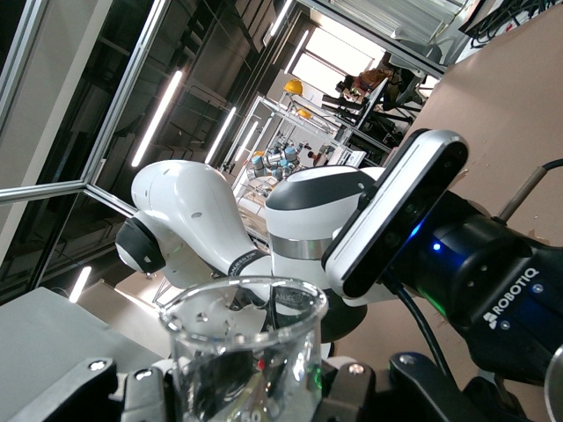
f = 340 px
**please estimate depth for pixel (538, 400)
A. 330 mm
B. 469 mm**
A

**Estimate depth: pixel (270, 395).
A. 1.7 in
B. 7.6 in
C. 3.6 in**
C

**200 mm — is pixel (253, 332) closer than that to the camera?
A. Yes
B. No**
A

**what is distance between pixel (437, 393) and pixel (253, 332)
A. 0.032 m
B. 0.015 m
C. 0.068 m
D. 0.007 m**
C

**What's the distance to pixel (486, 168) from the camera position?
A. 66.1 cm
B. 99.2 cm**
A

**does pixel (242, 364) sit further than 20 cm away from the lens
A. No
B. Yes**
A

